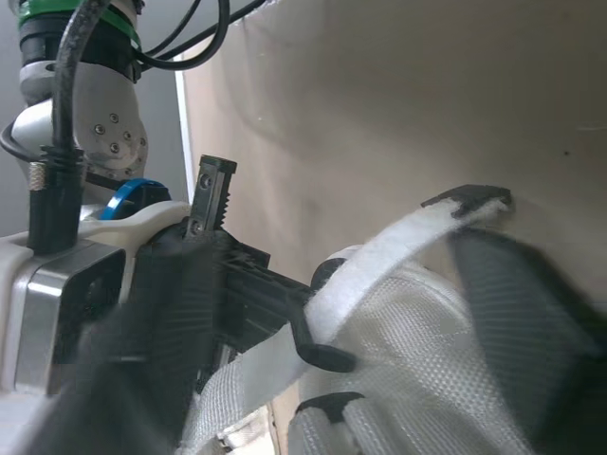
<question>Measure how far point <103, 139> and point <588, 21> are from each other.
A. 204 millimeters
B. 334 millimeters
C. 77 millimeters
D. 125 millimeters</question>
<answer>A</answer>
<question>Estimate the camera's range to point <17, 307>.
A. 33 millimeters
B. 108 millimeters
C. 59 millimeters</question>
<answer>B</answer>
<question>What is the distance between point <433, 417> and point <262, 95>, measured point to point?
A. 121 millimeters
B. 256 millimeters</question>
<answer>B</answer>
